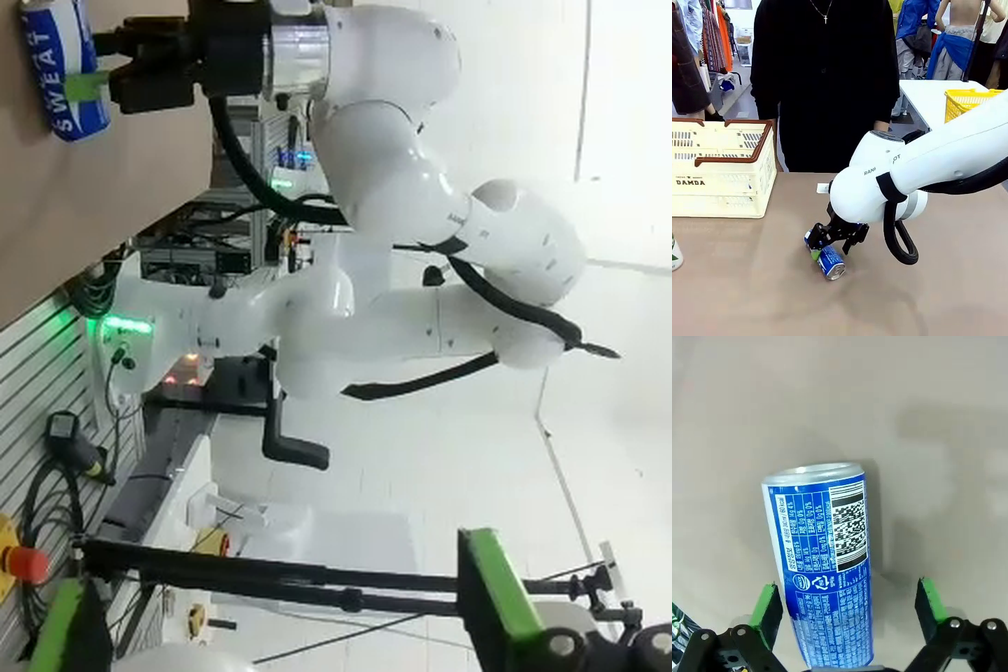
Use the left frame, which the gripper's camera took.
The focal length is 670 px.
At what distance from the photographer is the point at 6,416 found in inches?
29.41

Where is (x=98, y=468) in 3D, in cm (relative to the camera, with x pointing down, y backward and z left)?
(20.7, -98.7, 36.9)

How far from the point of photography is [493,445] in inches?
178.29

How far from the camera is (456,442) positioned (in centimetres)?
454.7

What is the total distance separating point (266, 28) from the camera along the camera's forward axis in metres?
0.51

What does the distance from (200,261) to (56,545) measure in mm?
2063

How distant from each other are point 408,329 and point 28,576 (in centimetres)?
59.6

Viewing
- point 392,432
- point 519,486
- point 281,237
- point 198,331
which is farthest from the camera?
point 392,432

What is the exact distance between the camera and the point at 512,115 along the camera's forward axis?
4.21 metres

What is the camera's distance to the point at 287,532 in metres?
1.34

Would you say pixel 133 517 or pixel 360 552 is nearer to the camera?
pixel 133 517

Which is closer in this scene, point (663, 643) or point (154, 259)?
point (663, 643)

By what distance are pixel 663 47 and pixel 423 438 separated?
317.5cm

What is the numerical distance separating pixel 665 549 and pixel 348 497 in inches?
76.67

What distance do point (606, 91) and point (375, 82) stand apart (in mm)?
4151

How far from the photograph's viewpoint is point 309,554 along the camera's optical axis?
135.9 cm

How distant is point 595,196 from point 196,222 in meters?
2.81

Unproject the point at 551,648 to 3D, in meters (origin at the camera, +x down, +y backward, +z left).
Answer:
(0.050, -0.097, -0.036)

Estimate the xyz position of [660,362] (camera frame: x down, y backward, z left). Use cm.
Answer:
(17.8, -460.0, -241.8)

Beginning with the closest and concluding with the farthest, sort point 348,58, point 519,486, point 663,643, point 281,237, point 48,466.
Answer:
point 663,643 → point 348,58 → point 48,466 → point 281,237 → point 519,486

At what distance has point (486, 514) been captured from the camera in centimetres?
382.6

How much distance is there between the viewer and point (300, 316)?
38.62 inches

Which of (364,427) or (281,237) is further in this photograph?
(364,427)
